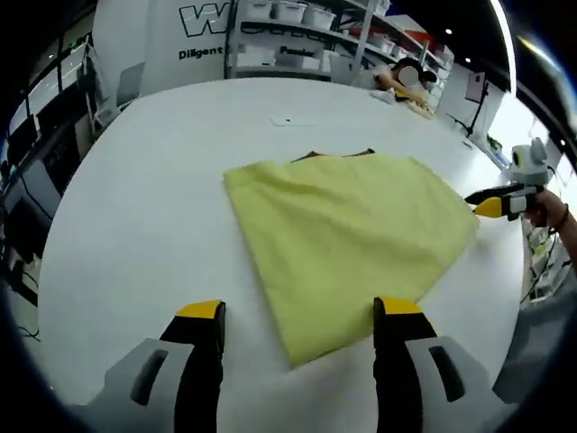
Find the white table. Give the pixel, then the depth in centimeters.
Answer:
(134, 198), 17.6 centimeters

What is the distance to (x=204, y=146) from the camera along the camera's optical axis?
0.260 meters

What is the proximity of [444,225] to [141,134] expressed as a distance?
1.895ft

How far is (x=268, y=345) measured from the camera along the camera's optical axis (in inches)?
4.37

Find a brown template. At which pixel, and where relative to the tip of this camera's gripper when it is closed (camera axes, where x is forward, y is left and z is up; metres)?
(363, 152), offset (0.180, -0.125, 0.163)

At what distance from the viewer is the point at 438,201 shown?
0.245 meters

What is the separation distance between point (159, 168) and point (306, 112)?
352mm

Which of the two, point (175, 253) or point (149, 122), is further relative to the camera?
point (149, 122)

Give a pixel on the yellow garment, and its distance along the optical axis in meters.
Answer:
[346, 239], 0.170 meters

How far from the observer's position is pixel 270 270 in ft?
0.475

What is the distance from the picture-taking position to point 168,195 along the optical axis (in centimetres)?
18.7

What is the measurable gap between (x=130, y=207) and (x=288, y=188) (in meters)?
0.195

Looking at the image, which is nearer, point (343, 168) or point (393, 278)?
point (393, 278)

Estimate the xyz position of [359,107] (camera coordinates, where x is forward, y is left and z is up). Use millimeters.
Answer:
(553, -227, 379)

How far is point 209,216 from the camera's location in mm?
177

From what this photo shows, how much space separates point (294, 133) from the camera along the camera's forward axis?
1.054 feet

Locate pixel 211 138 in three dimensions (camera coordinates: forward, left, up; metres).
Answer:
(0.280, 0.137, 0.133)

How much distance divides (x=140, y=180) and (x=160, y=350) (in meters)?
0.239

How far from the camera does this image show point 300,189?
8.14 inches

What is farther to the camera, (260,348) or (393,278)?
(393,278)
